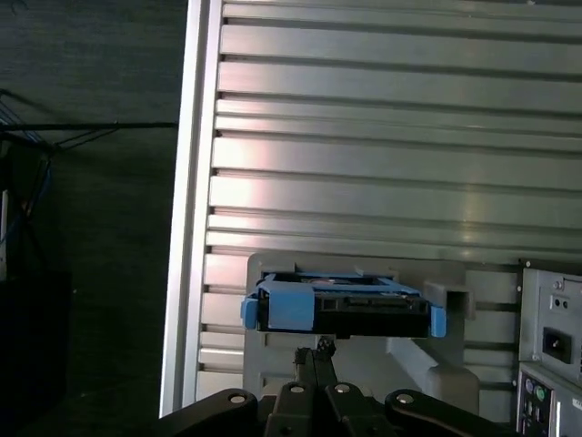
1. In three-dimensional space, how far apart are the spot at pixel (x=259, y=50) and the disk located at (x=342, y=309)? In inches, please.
11.3in
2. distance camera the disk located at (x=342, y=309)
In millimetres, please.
211mm
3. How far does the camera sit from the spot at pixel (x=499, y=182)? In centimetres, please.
36.5cm
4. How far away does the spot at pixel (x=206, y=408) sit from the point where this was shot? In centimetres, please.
10.0cm
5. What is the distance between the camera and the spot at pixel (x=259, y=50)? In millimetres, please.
372mm
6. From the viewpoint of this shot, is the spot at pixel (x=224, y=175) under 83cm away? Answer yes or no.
yes
